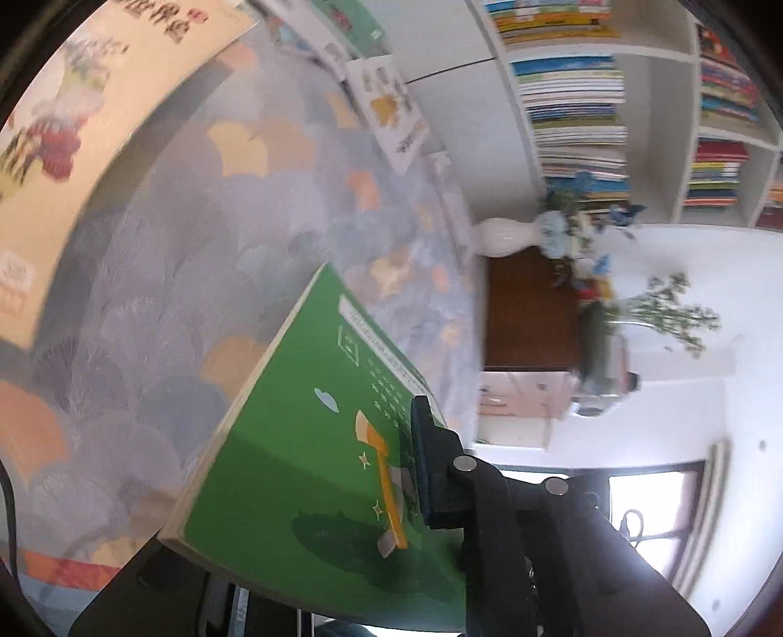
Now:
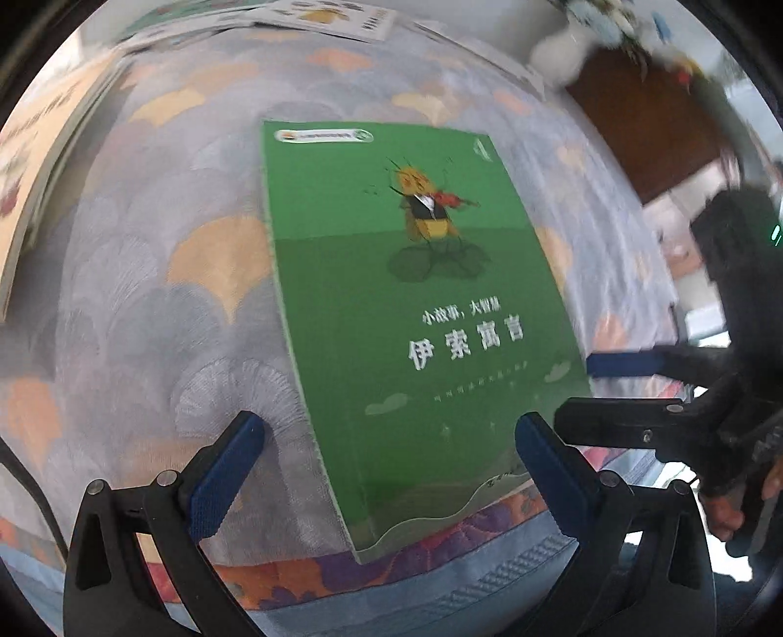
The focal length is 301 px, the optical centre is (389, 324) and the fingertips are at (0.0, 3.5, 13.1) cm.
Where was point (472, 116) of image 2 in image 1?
[407, 292]
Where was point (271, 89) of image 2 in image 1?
[312, 204]
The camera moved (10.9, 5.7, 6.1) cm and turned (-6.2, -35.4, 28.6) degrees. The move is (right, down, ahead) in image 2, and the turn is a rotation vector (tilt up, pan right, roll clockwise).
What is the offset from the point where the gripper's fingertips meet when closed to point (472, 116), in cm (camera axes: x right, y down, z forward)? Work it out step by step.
In image 1: (407, 292)
Lens distortion: too large to triangulate
Estimated depth ≈ 20.9 cm
Right of the camera ≈ 7.2 cm
Down from the camera ≈ -18.2 cm
From the fingertips = (right, down, depth) - fingertips = (7.2, -18.2, 20.9) - (0.0, 3.5, 13.1) = (7.2, -21.7, 7.8) cm
Between the fingers? no
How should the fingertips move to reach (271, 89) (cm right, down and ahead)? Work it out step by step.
In image 1: (312, 204)
Lens distortion: too large to triangulate
Estimated depth ≈ 14.9 cm
Right of the camera ≈ -8.2 cm
Down from the camera ≈ -16.3 cm
From the fingertips = (right, down, depth) - fingertips = (-8.2, -16.3, 14.9) - (0.0, 3.5, 13.1) = (-8.2, -19.8, 1.8) cm
Between the fingers? no
